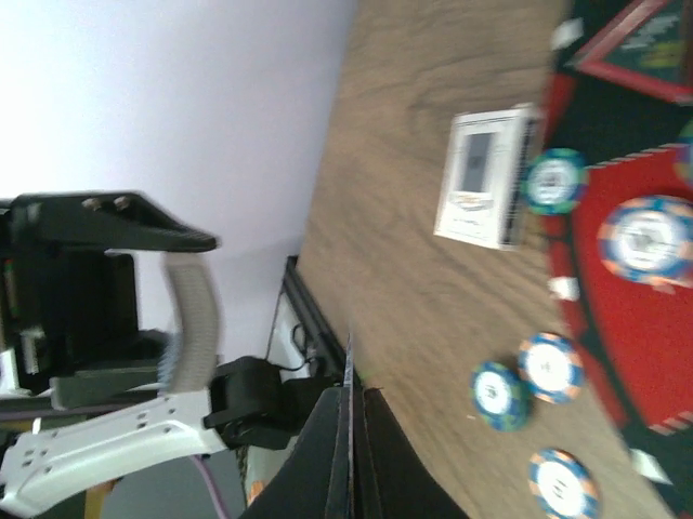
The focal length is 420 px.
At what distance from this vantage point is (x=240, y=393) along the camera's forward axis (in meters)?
0.42

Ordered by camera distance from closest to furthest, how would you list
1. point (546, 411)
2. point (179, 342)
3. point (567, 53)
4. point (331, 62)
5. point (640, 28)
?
point (546, 411)
point (179, 342)
point (640, 28)
point (567, 53)
point (331, 62)

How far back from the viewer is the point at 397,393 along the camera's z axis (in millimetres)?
399

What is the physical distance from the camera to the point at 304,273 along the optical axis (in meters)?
0.65

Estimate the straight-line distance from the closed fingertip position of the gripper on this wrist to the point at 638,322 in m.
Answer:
0.18

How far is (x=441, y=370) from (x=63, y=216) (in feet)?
0.92

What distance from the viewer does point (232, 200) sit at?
2.166ft

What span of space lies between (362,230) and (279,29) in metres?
0.32

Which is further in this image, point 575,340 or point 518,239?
point 518,239

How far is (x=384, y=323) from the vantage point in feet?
1.40

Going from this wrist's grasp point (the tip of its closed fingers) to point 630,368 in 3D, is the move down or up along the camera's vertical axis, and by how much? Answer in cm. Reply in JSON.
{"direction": "down", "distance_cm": 1.9}

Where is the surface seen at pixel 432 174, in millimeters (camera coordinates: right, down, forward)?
(77, -74, 368)

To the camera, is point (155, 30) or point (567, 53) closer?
point (567, 53)

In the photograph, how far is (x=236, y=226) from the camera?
26.84 inches

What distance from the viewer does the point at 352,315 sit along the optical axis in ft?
1.62

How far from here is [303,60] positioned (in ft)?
1.99

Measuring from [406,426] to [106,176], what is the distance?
50.9cm

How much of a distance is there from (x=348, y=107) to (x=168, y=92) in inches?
9.58

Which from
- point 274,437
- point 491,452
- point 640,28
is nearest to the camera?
point 640,28

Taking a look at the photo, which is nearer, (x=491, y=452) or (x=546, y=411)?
(x=546, y=411)

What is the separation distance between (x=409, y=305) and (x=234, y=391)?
19.8 cm

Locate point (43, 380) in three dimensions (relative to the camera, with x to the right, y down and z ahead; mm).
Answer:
(-158, 63, 219)

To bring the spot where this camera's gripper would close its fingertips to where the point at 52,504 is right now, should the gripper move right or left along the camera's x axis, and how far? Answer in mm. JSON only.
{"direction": "left", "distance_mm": 38}

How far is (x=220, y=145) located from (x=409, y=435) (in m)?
0.47

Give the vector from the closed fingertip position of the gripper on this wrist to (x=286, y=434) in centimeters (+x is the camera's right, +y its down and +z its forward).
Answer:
(-6.1, 14.6, 34.0)

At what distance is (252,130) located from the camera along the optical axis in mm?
624

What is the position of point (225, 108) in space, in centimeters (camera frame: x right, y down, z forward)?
(-16.8, -21.4, 59.7)
